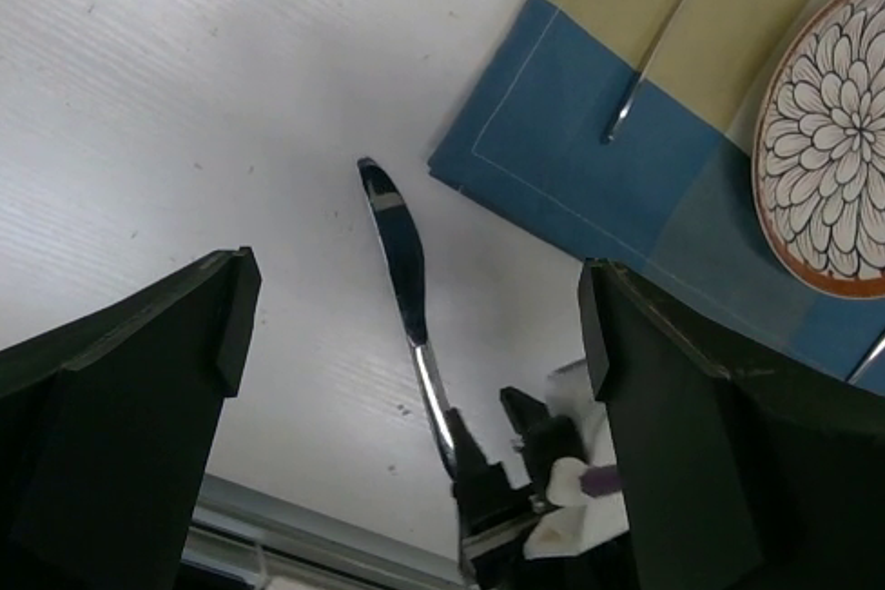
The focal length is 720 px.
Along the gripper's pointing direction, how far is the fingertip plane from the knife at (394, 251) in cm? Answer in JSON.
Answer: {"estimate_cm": 14.9}
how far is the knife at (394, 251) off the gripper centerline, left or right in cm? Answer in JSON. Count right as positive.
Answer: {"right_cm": -2.2}
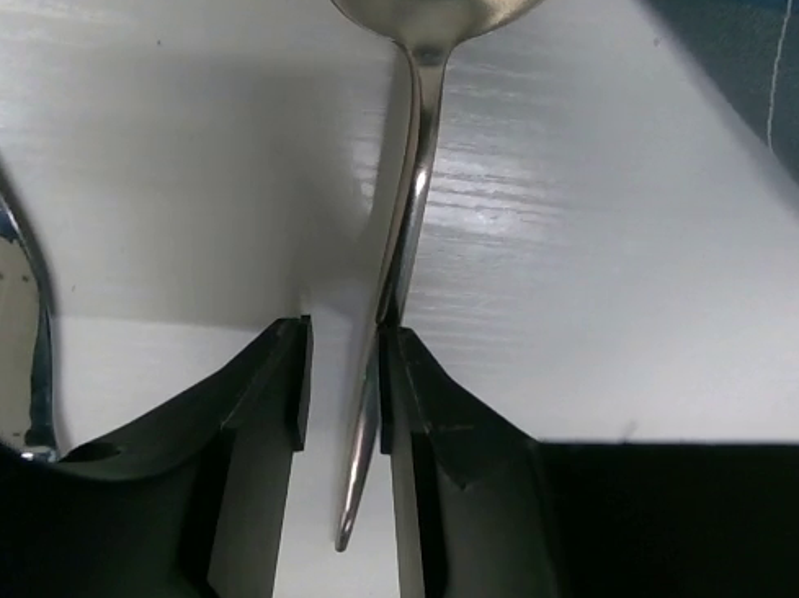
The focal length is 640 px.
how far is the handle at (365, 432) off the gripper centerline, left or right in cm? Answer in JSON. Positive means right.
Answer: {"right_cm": 0.6}
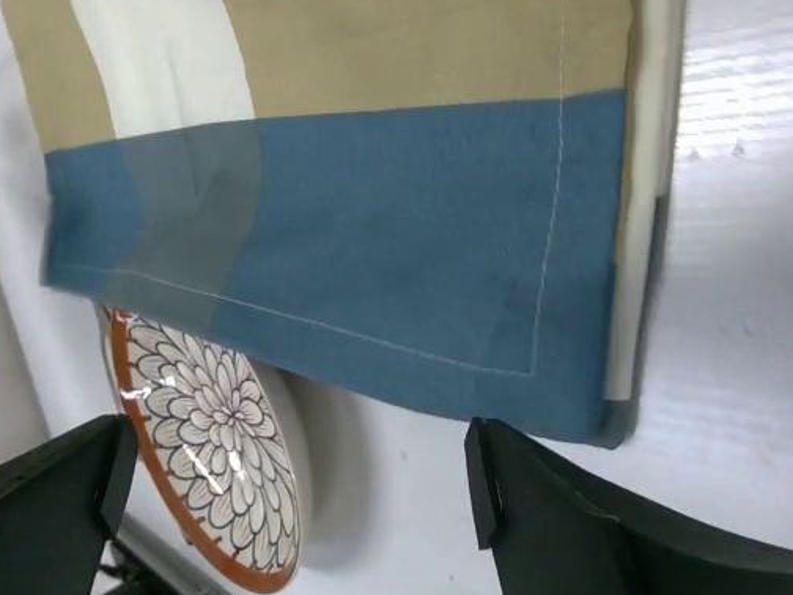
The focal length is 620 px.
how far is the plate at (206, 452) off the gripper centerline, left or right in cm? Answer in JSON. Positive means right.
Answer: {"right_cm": -7.6}
